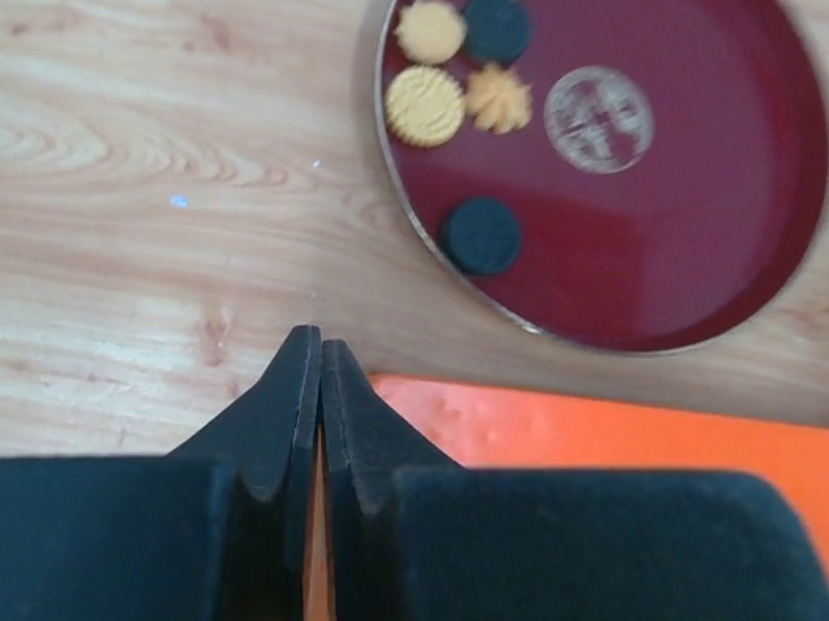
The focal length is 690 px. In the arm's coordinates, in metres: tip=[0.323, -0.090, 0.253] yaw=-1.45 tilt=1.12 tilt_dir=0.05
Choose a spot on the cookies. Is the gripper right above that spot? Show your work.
Cookies: pixel (424, 105)
Going straight down, the gripper lands at: (254, 400)
Error right in the picture ≈ 0.092 m
Error up in the picture ≈ 0.174 m
Picture right, in the arm's axes = (cos(yaw), sin(yaw)) = (cos(-1.45), sin(-1.45)) = (0.121, -0.993)
Picture up, in the arm's axes = (-sin(yaw), cos(yaw)) = (0.993, 0.121)
Move = error right × picture right + error up × picture up = 0.092 × (0.121, -0.993) + 0.174 × (0.993, 0.121) = (0.184, -0.070) m
Goal = tip + move = (0.323, -0.090) + (0.184, -0.070) = (0.507, -0.160) m
Length of the move = √(0.184² + (-0.070)²) = 0.197 m
Lined up (within 0.02 m)? 0.197 ≥ 0.02, so no
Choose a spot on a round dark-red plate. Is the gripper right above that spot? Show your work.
Round dark-red plate: pixel (715, 196)
Going straight down, the gripper lands at: (254, 400)
Error right in the picture ≈ 0.291 m
Error up in the picture ≈ 0.137 m
Picture right, in the arm's axes = (cos(yaw), sin(yaw)) = (cos(-1.45), sin(-1.45)) = (0.121, -0.993)
Picture up, in the arm's axes = (-sin(yaw), cos(yaw)) = (0.993, 0.121)
Move = error right × picture right + error up × picture up = 0.291 × (0.121, -0.993) + 0.137 × (0.993, 0.121) = (0.171, -0.272) m
Goal = tip + move = (0.323, -0.090) + (0.171, -0.272) = (0.494, -0.362) m
Length of the move = √(0.171² + (-0.272)²) = 0.321 m
Lined up (within 0.02 m)? 0.321 ≥ 0.02, so no
